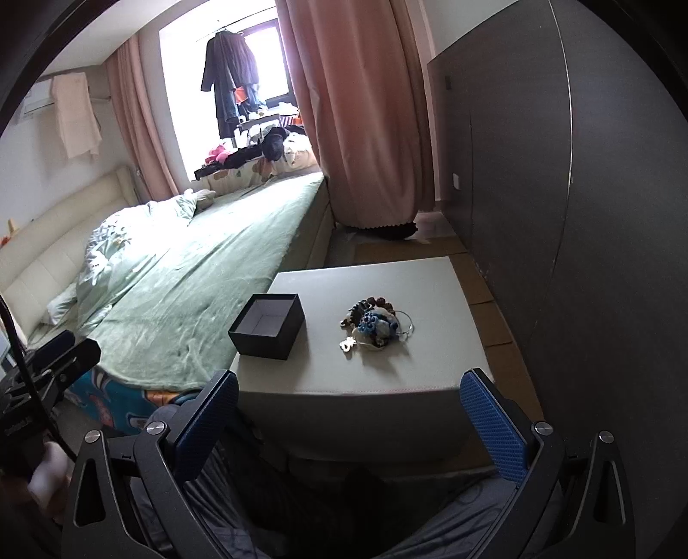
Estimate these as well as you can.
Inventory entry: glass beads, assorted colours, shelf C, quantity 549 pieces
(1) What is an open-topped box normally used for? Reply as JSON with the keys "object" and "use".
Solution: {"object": "box", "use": "holding or storing small items"}
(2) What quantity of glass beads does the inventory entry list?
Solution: 549 pieces
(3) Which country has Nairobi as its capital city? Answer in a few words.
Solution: Kenya
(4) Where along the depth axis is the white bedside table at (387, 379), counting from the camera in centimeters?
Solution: 37.4 centimeters.
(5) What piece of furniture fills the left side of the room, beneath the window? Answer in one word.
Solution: Bed
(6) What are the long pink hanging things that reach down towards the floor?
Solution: They are curtains.
